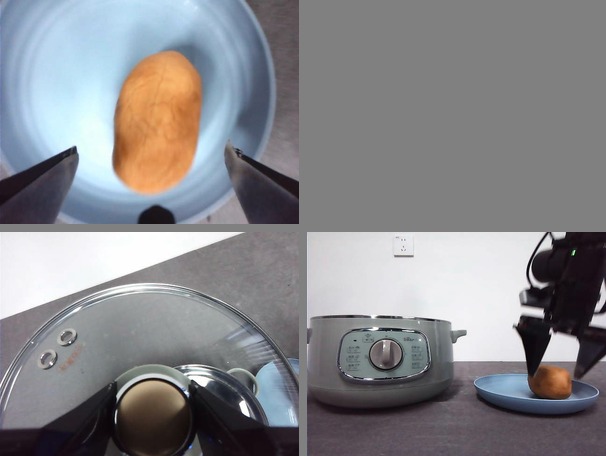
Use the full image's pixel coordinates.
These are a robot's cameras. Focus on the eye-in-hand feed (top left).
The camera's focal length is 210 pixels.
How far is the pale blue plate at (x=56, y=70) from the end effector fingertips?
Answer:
The gap between the jaw tips and the pale blue plate at (x=56, y=70) is about 10 cm.
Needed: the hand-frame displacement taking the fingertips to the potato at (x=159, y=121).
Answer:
The TCP reaches the potato at (x=159, y=121) after a tool-frame translation of 0 cm right, 3 cm up and 0 cm back.
